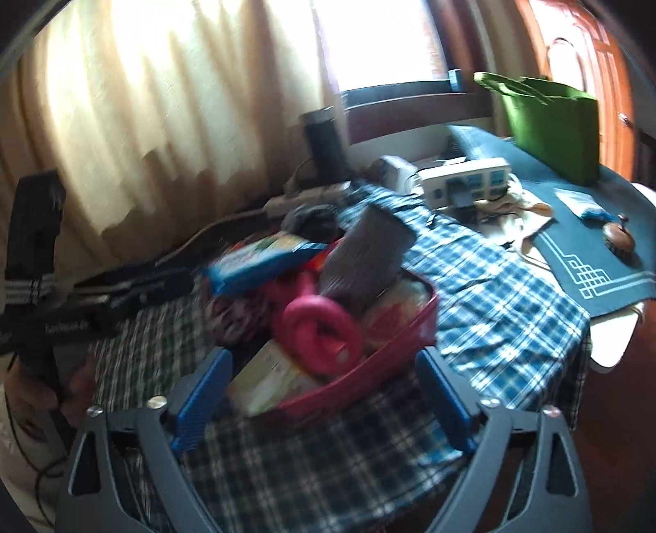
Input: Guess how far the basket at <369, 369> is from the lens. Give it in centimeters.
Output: about 15.8 cm
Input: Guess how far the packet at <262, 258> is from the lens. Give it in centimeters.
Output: about 19.0 cm
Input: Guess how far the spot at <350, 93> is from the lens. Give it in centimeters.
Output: about 67.7 cm
